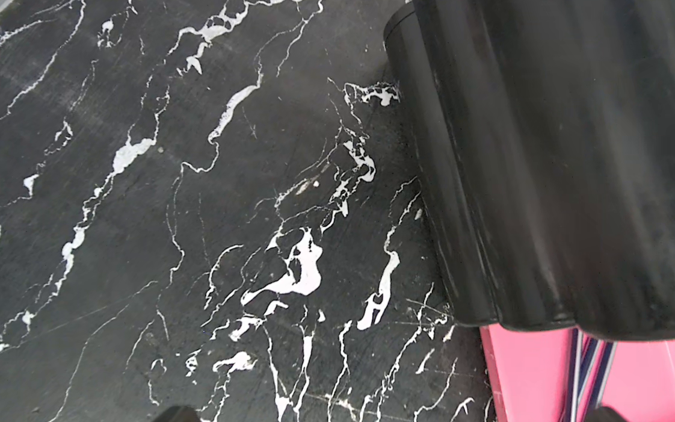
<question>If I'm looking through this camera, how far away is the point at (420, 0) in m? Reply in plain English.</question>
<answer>Around 0.211 meters.</answer>
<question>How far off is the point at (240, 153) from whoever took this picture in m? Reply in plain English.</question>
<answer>0.275 meters, roughly.</answer>
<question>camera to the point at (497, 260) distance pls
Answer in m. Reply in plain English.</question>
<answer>Approximately 0.183 meters.</answer>
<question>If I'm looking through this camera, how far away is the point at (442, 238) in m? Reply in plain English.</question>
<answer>Looks like 0.240 meters.</answer>
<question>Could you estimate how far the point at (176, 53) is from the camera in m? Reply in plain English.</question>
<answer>Roughly 0.286 meters from the viewpoint.</answer>
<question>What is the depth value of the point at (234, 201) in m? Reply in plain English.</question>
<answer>Roughly 0.268 meters.</answer>
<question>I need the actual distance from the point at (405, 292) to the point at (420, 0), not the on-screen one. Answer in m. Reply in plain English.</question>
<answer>Roughly 0.167 meters in a straight line.</answer>
